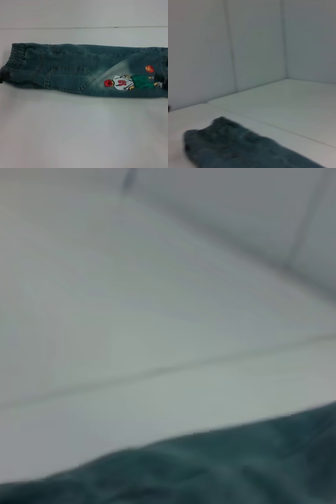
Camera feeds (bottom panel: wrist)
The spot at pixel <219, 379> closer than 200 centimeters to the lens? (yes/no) Yes.
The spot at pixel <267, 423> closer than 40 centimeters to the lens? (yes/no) No.
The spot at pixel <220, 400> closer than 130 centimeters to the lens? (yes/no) Yes.
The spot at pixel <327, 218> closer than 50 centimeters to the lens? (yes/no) No.
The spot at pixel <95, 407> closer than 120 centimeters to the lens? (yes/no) Yes.
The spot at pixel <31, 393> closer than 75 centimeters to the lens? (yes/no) Yes.
